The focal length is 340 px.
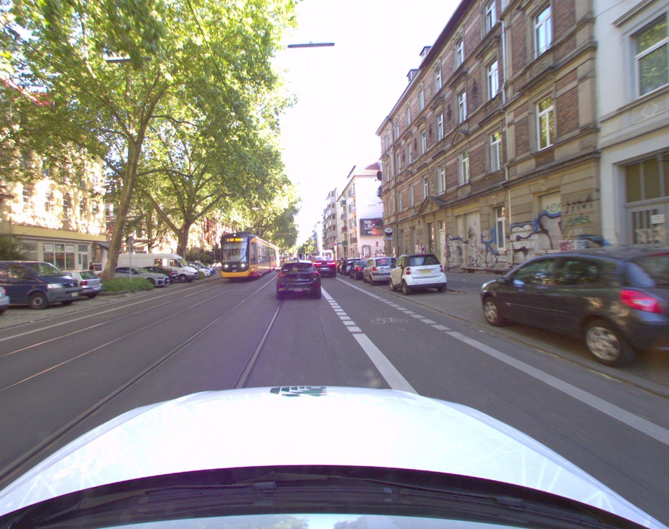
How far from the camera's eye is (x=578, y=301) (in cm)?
540

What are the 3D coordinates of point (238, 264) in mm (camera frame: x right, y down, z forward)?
(-6744, -38, 23254)

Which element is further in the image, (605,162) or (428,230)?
(428,230)

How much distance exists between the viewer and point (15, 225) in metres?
23.8

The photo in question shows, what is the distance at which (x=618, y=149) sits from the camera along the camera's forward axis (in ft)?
38.9

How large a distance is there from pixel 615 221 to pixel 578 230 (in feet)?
4.45

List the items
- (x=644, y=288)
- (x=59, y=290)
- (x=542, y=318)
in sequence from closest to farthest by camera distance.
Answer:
(x=644, y=288)
(x=542, y=318)
(x=59, y=290)

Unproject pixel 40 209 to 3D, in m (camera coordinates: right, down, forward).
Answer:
(-25.22, -4.61, 26.47)

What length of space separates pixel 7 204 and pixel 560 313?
33.6 m

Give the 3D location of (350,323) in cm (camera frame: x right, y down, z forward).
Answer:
(32, 133, 813)

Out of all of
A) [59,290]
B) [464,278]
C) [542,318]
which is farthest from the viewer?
[464,278]

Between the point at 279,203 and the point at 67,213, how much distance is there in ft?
100

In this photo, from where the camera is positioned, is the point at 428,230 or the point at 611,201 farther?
the point at 428,230

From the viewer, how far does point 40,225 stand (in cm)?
2638

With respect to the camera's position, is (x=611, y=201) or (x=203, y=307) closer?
(x=203, y=307)

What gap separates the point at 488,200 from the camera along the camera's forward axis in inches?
759

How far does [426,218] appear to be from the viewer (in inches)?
1101

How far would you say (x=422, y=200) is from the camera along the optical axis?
28.5 meters

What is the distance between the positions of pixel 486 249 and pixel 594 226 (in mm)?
7042

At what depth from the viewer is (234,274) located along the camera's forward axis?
23179 mm

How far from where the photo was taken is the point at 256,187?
33.5 meters

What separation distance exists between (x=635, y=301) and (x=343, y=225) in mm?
69852

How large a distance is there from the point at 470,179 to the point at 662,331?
1768 cm
